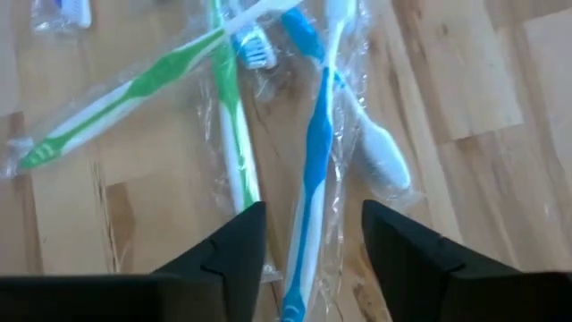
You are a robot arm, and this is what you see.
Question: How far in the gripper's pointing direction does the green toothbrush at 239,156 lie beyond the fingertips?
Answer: roughly 4.0 cm

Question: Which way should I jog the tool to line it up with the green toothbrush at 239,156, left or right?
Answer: left

